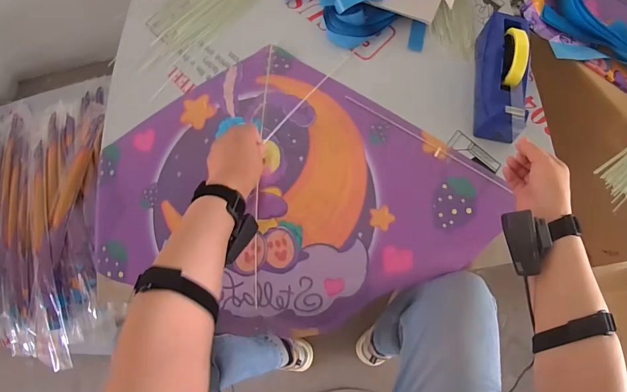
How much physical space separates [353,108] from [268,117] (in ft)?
0.444

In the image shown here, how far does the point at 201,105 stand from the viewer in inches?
25.54

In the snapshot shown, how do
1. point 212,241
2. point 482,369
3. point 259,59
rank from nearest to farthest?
point 212,241 → point 482,369 → point 259,59

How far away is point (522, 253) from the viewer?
38.0 cm

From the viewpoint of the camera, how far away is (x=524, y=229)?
0.378m

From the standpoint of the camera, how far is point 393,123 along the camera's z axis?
2.050 ft

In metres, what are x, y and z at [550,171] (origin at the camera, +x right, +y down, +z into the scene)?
(0.270, -0.028, 0.408)

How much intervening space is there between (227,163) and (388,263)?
0.264 metres

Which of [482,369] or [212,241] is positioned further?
[482,369]

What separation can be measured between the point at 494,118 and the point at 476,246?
19.6 cm

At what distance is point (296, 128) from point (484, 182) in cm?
30.5

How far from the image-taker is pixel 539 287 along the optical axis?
1.236 ft

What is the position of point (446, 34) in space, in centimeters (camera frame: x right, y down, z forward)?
(22.8, -29.2, 66.0)

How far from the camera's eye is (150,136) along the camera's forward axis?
0.636 metres

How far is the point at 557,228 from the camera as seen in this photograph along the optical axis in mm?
374

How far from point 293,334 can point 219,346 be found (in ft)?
0.511

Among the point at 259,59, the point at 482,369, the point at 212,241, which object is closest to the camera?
the point at 212,241

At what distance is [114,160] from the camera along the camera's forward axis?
0.631m

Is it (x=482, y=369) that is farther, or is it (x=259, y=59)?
(x=259, y=59)

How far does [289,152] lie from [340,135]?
83mm

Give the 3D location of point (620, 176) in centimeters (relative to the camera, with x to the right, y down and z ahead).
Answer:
(49.1, -3.1, 52.0)

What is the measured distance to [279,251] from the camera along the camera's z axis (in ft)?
1.912
